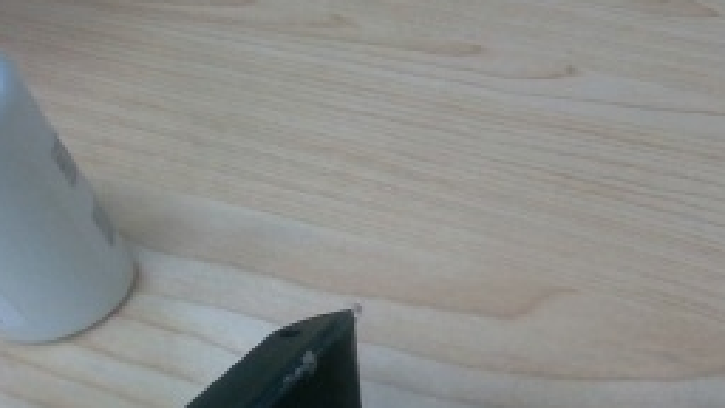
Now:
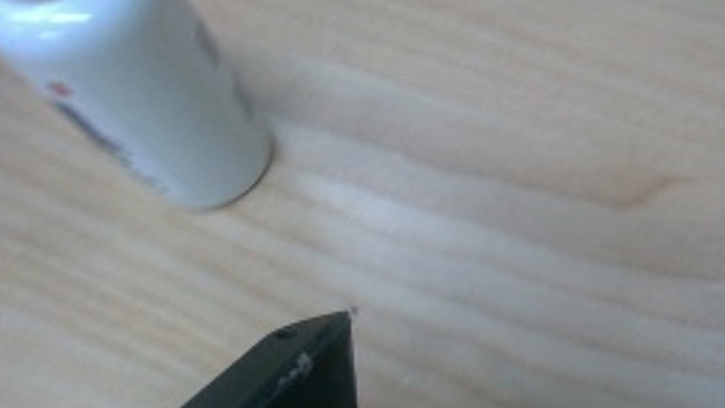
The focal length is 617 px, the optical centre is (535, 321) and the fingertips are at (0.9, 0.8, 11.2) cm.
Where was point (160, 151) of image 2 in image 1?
out of view
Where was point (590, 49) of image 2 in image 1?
[468, 184]
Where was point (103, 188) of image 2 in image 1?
out of view
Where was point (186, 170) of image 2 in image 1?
[29, 296]
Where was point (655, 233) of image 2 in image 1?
[544, 341]
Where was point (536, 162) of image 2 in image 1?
[420, 282]
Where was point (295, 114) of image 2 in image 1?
[166, 246]
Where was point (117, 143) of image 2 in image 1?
out of view
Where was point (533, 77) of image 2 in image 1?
[414, 208]
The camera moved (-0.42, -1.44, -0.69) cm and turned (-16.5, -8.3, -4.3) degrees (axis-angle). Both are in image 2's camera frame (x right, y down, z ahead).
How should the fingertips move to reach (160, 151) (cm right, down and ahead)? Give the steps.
Same point in image 1: out of view, so can't triangulate
Depth by eye ≈ 12.2 cm
Right of the camera = (x - centre x) * depth / focal length = (160 - 535) * 12.2 / 617 = -7.4 cm
Down from the camera = (y - centre y) * depth / focal length = (151 - 321) * 12.2 / 617 = -3.4 cm
From the fingertips = (right, down, depth) - fingertips = (-7.4, -3.4, 12.2) - (0.9, 0.8, 11.2) = (-8.3, -4.2, 1.0) cm
Would closing now pinch that exact spot? no
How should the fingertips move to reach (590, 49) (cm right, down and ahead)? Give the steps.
Same point in image 1: (468, 184)
Lens distortion: small
Corrected for the turn = (468, 184) rotated by (16.5, 8.3, 4.3) degrees = (575, -22)
Parallax in y = -22 - 49 = -71 px
Pixels from centre = -22 - 321 = -343 px
Depth = (focal length * move down - pixels from centre * move ahead) / parallax = (617 * (-1.44) - (-343) * (-0.69)) / (-71) = (-888.48 - 236.67) / (-71) = -1125.15 / (-71) = 15.8 cm
Right of the camera = (x - centre x) * depth / focal length = (590 - 535) * 15.8 / 617 = 1.4 cm
Down from the camera = (y - centre y) * depth / focal length = (49 - 321) * 15.8 / 617 = -7.0 cm
From the fingertips = (right, down, depth) - fingertips = (1.4, -7.0, 15.8) - (0.9, 0.8, 11.2) = (0.5, -7.8, 4.6) cm
Would closing now pinch that exact spot? no
